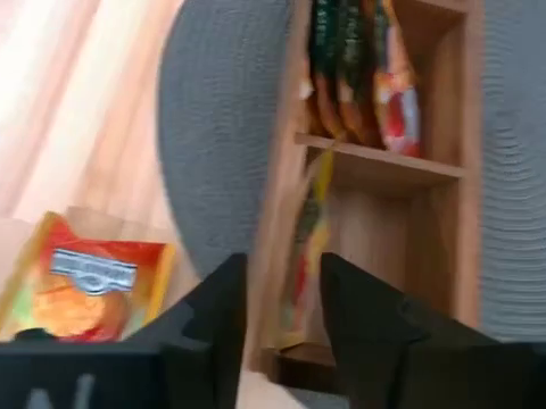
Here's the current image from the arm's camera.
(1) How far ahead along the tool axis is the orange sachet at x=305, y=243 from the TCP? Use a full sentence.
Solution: Counting only the direction the gripper points, the orange sachet at x=305, y=243 is ahead of the jaw tips by 0.6 inches.
